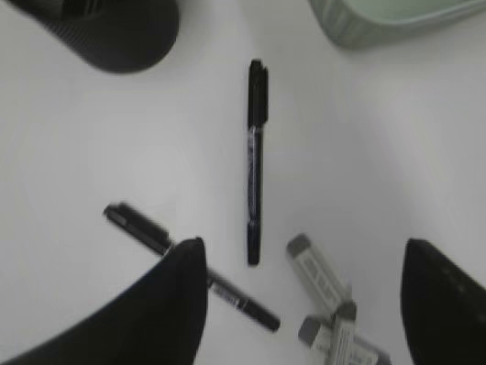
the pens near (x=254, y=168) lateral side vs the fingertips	Left.
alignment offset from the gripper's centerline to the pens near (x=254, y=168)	0.03 m left; 0.05 m down.
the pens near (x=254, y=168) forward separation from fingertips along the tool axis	0.19 m.
